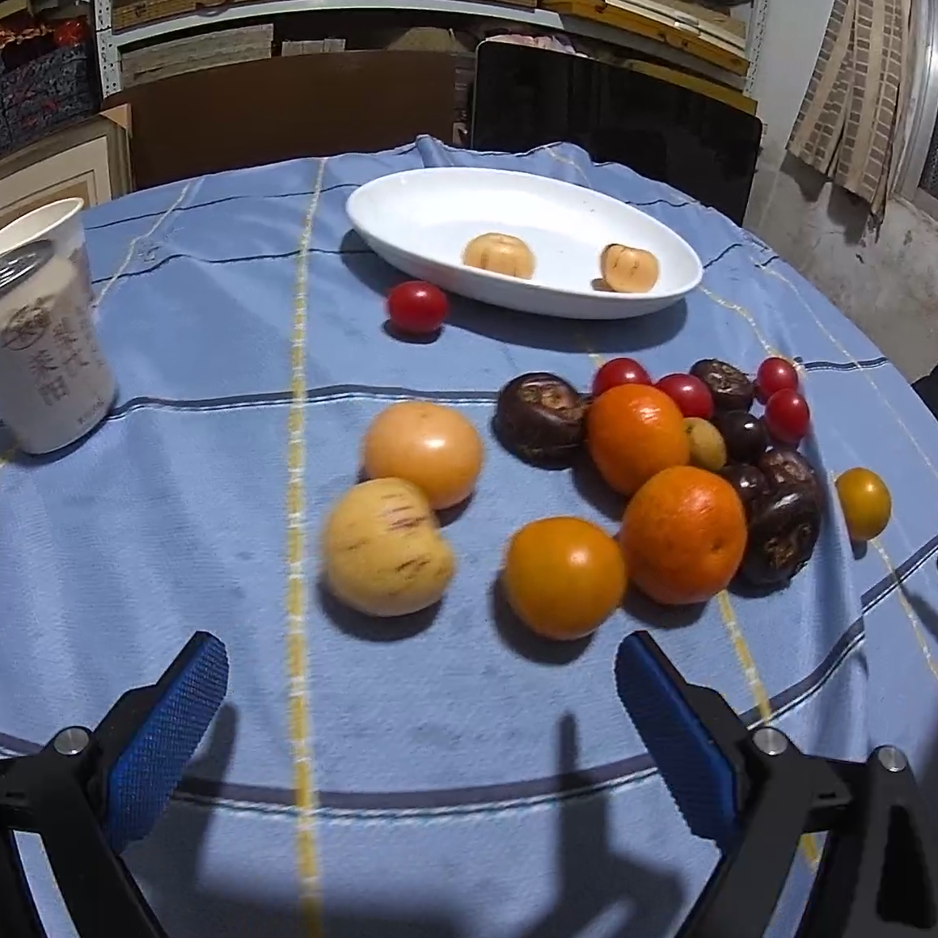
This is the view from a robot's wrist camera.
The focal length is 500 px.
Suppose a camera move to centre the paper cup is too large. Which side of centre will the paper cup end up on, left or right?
Right.
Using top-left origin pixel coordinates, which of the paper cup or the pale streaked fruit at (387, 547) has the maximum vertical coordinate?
The pale streaked fruit.
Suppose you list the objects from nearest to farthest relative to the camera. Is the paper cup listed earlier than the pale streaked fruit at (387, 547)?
No.
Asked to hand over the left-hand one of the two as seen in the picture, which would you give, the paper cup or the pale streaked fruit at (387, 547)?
The paper cup.
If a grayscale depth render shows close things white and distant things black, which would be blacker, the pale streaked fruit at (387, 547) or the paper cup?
The paper cup.
